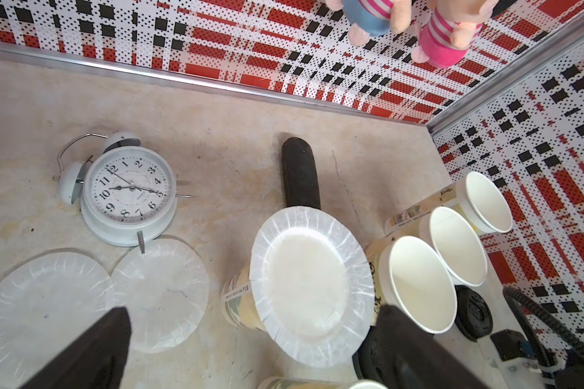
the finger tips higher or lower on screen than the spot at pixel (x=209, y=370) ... higher
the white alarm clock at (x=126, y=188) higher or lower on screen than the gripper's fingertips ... higher
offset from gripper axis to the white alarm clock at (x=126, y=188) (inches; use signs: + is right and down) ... [-6.1, 3.3]
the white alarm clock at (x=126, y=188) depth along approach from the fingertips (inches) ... 8.8
